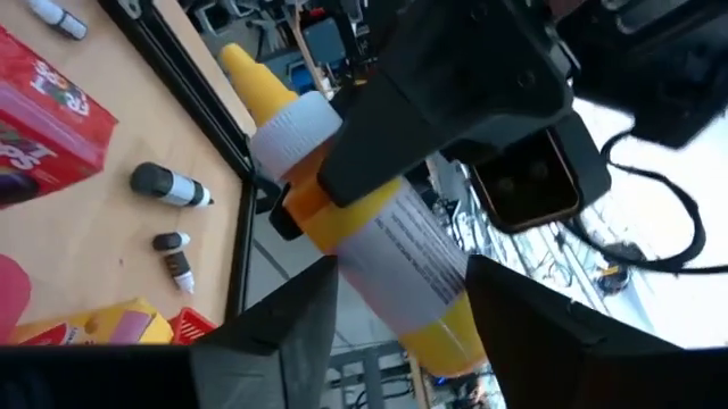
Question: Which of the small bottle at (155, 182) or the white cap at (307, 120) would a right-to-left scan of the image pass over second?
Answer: the small bottle

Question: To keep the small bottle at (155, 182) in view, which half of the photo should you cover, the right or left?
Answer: right

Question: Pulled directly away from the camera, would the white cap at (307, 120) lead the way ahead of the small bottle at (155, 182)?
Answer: no

